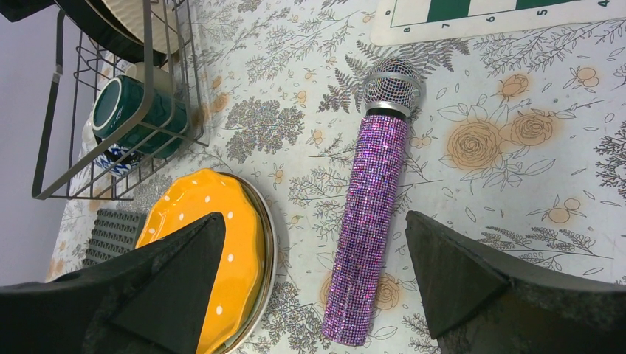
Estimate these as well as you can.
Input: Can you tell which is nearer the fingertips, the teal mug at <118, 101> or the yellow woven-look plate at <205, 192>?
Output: the yellow woven-look plate
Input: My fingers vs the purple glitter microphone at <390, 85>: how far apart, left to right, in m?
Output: 0.06 m right.
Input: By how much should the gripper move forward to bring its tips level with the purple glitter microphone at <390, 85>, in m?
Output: About 0.14 m.
